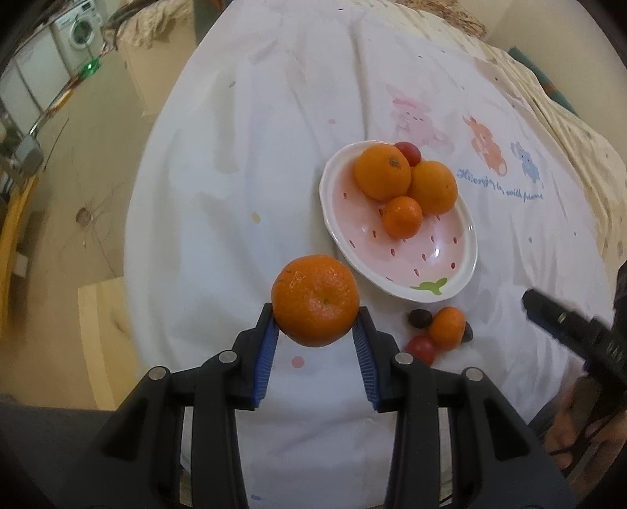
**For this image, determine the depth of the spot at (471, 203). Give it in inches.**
11.1 in

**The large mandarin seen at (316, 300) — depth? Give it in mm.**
100 mm

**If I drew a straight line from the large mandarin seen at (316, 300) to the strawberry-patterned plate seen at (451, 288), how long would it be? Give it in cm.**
17.8 cm

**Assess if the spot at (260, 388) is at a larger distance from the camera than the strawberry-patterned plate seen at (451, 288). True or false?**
false

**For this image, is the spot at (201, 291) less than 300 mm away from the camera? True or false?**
true

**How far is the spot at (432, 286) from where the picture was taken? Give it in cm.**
21.8 cm

